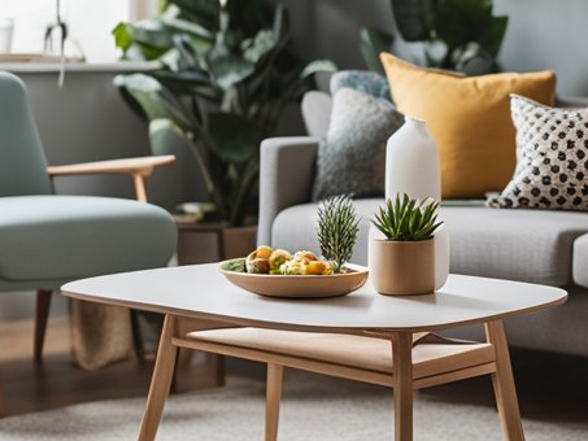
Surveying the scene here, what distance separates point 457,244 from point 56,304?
196 centimetres

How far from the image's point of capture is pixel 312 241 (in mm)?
4602

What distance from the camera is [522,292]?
325 centimetres

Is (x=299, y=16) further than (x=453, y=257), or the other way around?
(x=299, y=16)

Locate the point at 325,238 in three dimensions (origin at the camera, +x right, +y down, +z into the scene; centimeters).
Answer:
(6, 3, 329)

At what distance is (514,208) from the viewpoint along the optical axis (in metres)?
4.54

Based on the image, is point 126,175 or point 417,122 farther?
point 126,175

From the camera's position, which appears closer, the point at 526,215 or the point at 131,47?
the point at 526,215

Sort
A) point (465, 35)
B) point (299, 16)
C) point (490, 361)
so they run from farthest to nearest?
point (299, 16) → point (465, 35) → point (490, 361)

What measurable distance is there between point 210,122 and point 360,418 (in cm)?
159

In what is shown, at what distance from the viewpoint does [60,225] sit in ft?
14.4

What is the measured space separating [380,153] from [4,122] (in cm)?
108

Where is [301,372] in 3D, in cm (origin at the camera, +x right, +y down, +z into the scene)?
(2, 44, 488)

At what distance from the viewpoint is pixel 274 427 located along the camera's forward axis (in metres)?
3.66

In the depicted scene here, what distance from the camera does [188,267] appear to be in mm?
3612

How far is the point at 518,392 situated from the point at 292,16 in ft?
7.34

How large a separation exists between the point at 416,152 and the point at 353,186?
1.44 meters

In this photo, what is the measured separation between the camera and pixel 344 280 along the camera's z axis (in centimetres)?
317

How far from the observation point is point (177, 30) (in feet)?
18.5

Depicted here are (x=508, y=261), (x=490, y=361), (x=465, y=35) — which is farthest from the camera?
(x=465, y=35)

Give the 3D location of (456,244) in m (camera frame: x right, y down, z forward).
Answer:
(0.42, 0.06, 4.32)

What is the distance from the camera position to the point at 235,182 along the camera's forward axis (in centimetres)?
570

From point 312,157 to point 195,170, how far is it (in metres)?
1.42
